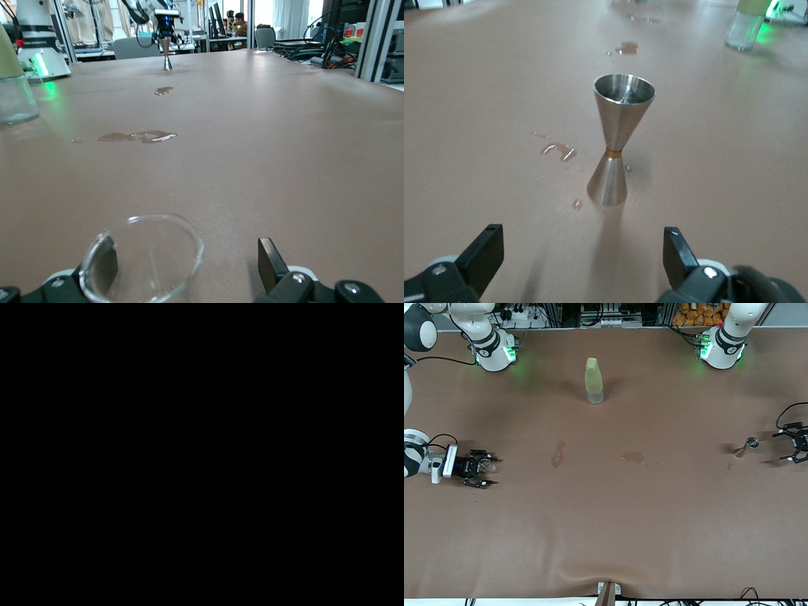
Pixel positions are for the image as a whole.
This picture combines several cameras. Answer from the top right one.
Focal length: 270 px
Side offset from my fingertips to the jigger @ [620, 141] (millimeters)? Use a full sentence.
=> Centering the tool tip on the jigger @ [620, 141] calls for a sideways translation of 26 millimeters to the right.
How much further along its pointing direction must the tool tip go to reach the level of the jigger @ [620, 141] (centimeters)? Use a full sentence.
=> Moving straight along its axis, the tool tip reaches the level of the jigger @ [620, 141] after 6.9 centimeters.
